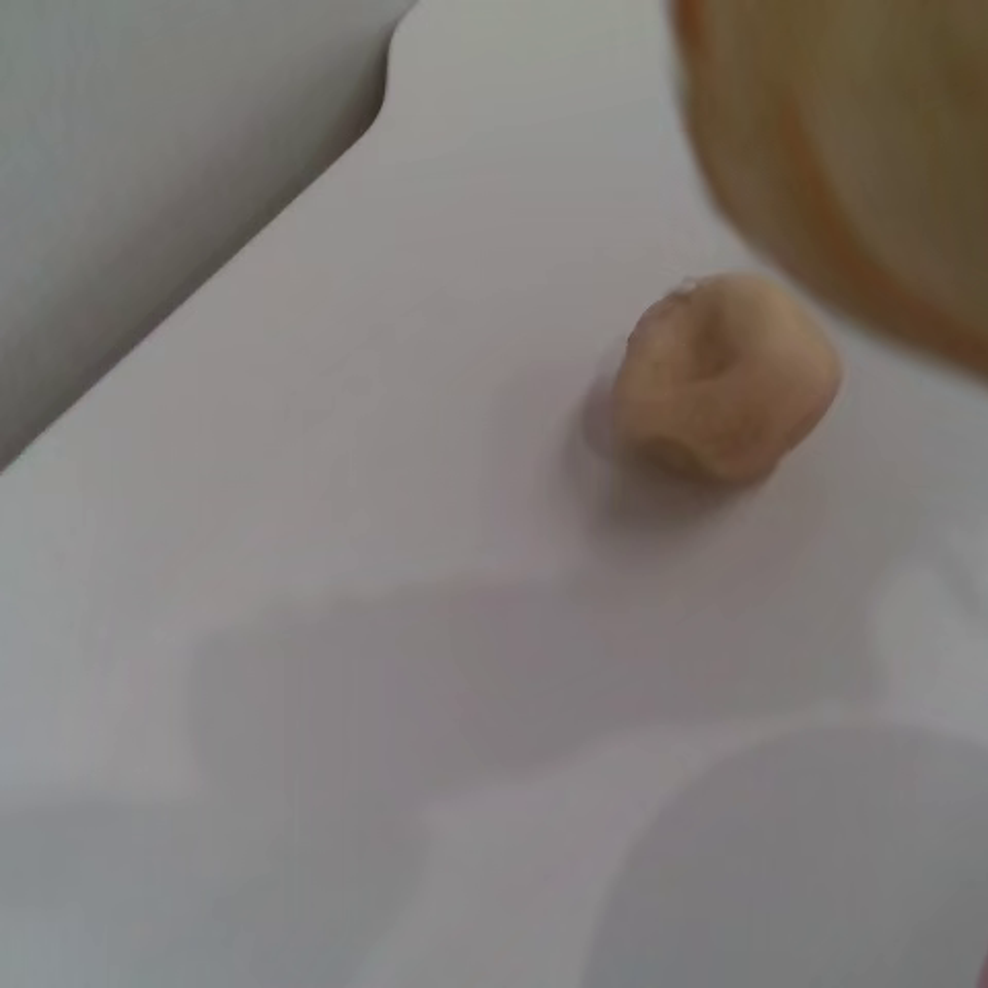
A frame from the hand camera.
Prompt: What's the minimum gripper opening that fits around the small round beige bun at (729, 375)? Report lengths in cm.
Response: It's about 5.6 centimetres across.

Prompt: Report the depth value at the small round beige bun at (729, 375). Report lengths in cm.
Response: It's roughly 32.7 centimetres from the lens.

